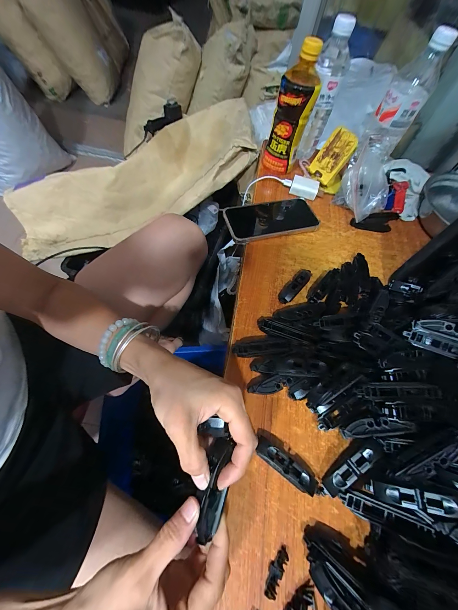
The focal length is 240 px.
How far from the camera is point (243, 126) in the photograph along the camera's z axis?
637 millimetres

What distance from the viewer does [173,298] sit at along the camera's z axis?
0.397 m

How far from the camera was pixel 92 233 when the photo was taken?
28.54 inches

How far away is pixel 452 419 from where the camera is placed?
9.30 inches

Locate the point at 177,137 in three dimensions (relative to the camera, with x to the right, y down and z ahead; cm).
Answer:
(-15.1, -49.6, 70.1)

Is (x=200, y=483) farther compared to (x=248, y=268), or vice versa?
(x=248, y=268)

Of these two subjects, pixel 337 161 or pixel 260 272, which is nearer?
pixel 260 272

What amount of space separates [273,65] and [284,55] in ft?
0.439

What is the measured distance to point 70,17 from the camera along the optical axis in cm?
143.4

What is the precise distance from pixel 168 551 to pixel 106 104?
237.2 centimetres

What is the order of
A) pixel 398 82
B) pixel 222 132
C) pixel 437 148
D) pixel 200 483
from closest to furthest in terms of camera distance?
pixel 200 483 < pixel 398 82 < pixel 222 132 < pixel 437 148

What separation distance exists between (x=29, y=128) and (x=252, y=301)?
1.384 metres

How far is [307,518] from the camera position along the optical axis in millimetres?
240

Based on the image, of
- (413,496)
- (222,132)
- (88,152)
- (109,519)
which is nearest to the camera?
(413,496)

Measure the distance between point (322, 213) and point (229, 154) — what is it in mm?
296

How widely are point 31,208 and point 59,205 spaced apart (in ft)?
0.251

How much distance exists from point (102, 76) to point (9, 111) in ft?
3.453

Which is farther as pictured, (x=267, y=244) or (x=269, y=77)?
(x=269, y=77)

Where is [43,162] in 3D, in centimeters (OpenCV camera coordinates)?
(-95.7, -73.7, 122.5)

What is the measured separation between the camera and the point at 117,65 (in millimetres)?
1766

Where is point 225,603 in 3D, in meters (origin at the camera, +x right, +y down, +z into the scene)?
(-0.003, 0.260, 0.206)

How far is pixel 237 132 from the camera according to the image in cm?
64.6

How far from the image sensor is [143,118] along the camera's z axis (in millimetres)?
1142
